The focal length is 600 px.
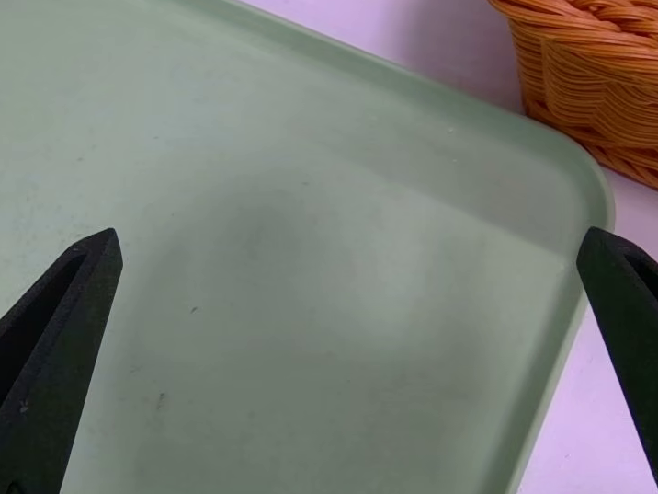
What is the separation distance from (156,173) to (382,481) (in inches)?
5.45

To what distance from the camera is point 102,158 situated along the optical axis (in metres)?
0.230

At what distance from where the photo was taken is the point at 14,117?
23.7 cm

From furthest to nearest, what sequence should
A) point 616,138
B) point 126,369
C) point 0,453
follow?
1. point 616,138
2. point 126,369
3. point 0,453

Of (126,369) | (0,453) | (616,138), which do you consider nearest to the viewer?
(0,453)

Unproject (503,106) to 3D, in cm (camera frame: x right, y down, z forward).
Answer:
(7.1, -5.7, 25.1)

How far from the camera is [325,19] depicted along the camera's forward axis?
268 millimetres

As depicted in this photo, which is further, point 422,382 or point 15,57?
point 15,57

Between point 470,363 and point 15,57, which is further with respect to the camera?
point 15,57

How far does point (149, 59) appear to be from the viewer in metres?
0.252

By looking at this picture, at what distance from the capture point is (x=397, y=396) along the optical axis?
19.5 cm

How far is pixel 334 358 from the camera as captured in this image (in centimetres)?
20.0

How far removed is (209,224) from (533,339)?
4.78 inches

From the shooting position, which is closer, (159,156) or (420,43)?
(159,156)

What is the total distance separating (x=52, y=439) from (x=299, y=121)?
0.179m

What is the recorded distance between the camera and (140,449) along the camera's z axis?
0.184 metres

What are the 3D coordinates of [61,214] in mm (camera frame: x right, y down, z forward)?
(-101, -12, 219)

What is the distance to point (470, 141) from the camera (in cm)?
24.0

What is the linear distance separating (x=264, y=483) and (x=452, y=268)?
9.8 centimetres

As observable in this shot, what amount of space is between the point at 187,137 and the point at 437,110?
0.101 m

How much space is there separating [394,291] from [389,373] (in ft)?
0.098

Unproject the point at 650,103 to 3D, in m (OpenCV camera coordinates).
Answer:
(0.093, -0.042, 0.180)

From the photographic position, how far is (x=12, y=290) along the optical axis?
0.205 m
